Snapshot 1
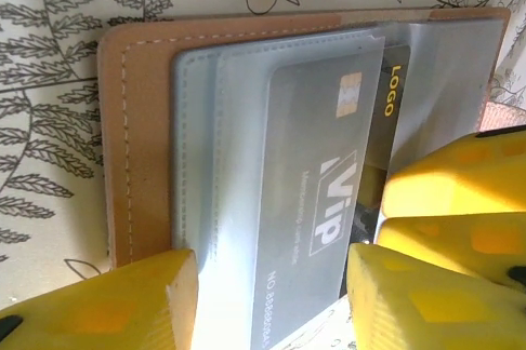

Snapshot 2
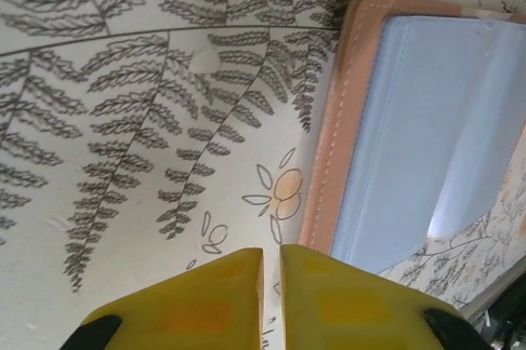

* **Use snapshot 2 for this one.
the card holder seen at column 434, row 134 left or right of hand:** Right.
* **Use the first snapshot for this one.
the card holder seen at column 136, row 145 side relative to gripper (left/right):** Left.
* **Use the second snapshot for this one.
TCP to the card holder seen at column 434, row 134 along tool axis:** 0.06 m.
